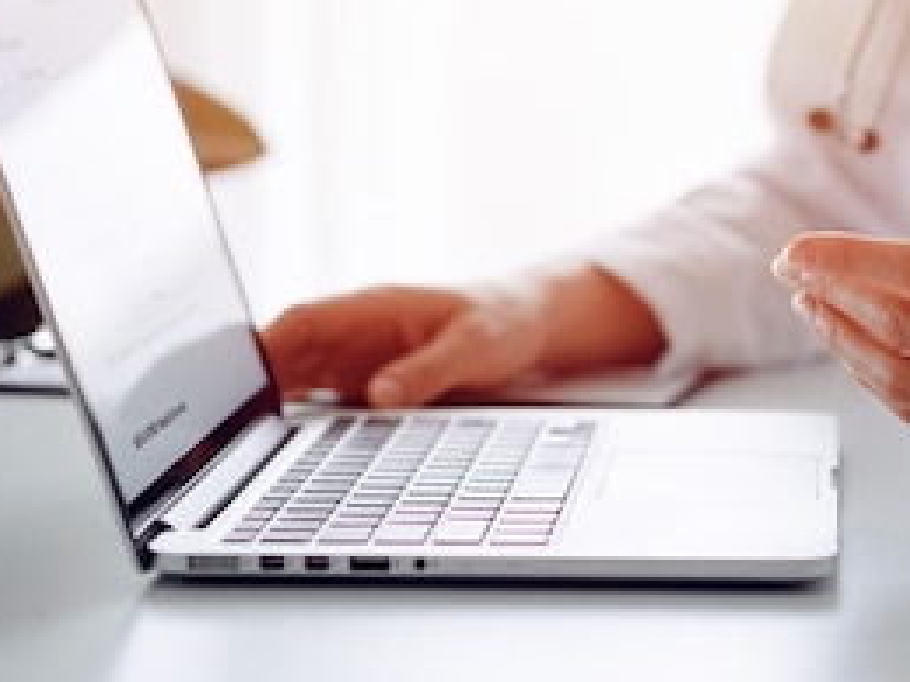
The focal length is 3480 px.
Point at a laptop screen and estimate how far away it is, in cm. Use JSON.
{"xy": [99, 187], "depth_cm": 115.8}
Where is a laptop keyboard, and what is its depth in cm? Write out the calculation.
Position in the image: (425, 484)
Opposite edges: (232, 526), (579, 466)
Apparent size = sqrt((579 - 232)^2 + (526 - 466)^2) = 352 px
Physical size: about 11.9 cm
Distance from the camera = focal length * physical size / apparent size = 3480 * 11.9 / 352 = 117.6 cm
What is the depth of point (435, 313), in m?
1.360
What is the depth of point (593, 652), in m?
1.044
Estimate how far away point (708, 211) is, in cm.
153.3
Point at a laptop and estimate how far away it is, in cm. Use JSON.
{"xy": [215, 372], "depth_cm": 121.9}
